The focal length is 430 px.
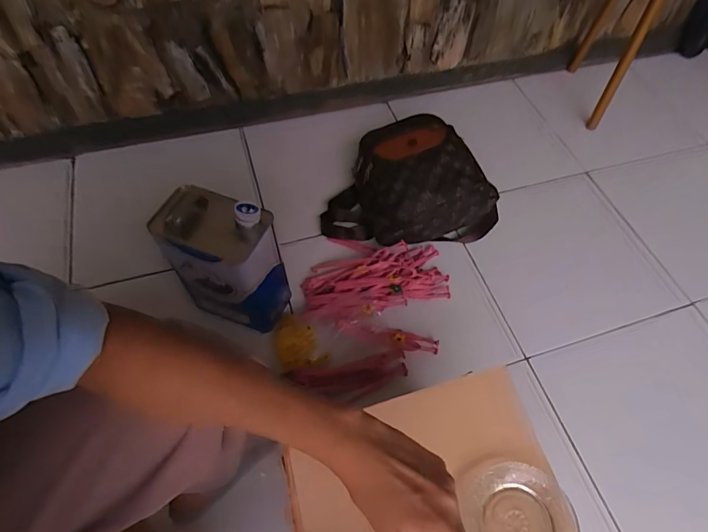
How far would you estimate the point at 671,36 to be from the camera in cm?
123.9

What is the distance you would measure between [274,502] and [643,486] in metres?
0.631

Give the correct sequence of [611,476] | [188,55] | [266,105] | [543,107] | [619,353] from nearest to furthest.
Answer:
1. [611,476]
2. [619,353]
3. [188,55]
4. [266,105]
5. [543,107]

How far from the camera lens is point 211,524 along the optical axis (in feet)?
2.060

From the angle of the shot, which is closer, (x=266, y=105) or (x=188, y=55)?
(x=188, y=55)

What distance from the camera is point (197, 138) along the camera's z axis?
105.9 cm

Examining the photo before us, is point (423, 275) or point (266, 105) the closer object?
point (423, 275)

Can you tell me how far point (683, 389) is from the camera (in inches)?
30.21

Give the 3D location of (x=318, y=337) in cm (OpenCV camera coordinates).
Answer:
(-6.2, 13.1, 77.8)

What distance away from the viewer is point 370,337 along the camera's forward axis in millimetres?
777

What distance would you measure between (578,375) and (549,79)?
0.854 metres

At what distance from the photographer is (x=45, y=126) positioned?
37.80 inches

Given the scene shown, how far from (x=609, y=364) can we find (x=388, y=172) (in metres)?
0.566

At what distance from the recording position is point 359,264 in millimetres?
826

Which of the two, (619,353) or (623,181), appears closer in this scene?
(619,353)

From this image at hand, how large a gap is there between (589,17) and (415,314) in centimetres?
97.3

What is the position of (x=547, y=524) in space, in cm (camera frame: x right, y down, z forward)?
(20.2, 26.8, 42.6)

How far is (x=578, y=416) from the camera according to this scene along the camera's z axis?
77.6 cm

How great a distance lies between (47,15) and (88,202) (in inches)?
16.63

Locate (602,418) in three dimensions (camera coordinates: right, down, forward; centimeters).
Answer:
(47.1, 28.9, 77.7)

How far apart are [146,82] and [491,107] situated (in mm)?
865

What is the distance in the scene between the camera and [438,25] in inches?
41.14

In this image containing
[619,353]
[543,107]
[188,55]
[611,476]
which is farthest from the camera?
[543,107]
